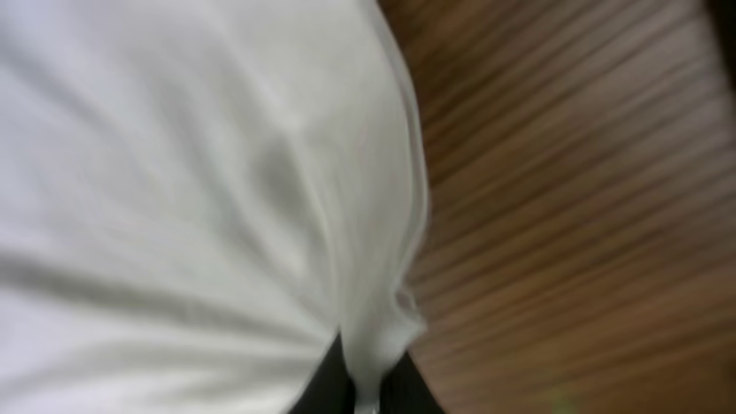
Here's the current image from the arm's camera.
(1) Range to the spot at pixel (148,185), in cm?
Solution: I'd estimate 10cm.
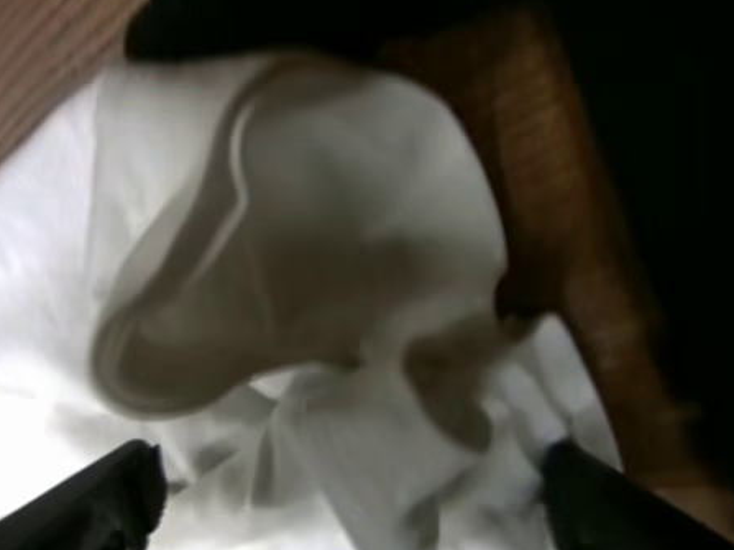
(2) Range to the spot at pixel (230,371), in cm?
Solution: I'd estimate 10cm.
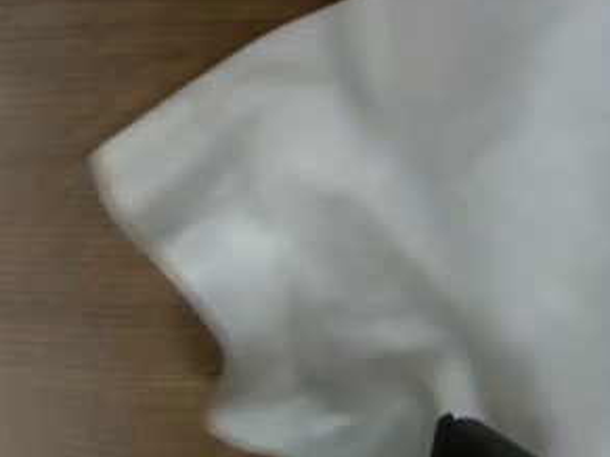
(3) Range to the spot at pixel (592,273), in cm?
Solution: I'd estimate 13cm.
